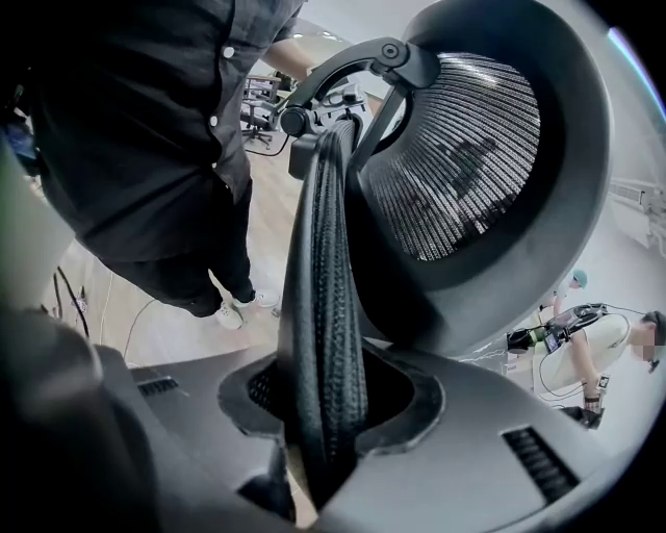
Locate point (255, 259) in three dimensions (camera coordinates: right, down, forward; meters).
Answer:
(-0.590, -0.030, 1.109)

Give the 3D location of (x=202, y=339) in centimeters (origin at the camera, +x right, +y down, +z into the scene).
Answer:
(-79.5, 46.0, 73.1)

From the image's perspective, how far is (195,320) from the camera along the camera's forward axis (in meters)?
0.77

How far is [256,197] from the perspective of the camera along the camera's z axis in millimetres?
1435

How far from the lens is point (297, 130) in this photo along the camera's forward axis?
0.24 m

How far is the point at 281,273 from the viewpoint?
1.13 m

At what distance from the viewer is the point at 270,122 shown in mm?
1654

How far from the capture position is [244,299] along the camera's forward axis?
0.85 meters

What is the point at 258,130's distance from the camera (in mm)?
1837

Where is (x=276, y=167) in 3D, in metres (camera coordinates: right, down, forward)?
(-0.765, -1.281, 1.826)

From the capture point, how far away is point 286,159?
200.3 centimetres

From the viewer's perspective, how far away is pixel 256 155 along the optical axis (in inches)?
72.51
